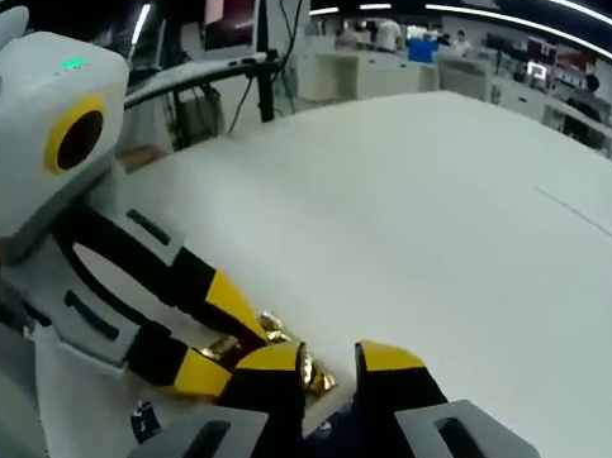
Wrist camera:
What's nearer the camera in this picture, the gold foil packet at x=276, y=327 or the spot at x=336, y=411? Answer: the spot at x=336, y=411
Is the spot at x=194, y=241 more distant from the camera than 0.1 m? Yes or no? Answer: yes
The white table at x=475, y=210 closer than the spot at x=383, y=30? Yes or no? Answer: yes
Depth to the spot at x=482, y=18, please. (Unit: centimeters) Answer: about 272.9 cm
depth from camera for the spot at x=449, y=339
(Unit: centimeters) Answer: about 13.7 cm
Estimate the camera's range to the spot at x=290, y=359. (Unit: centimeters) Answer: about 9.0 cm
